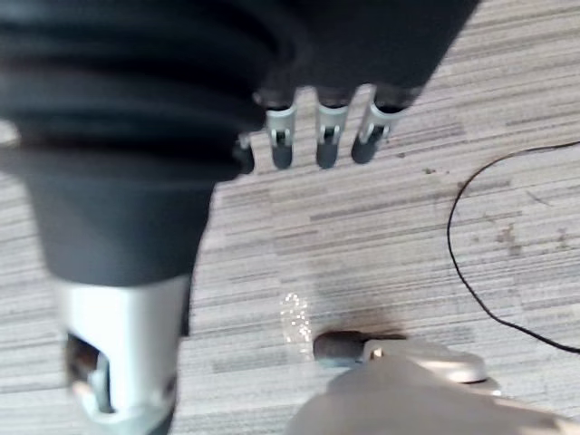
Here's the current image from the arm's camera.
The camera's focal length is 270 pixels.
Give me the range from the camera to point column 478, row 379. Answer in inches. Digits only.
9.7
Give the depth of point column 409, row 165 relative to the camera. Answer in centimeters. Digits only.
63.8
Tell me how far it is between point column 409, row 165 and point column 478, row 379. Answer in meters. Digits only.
0.499
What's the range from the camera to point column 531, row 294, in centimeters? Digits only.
54.2
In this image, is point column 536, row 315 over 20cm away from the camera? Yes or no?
yes
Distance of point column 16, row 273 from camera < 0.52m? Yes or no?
no
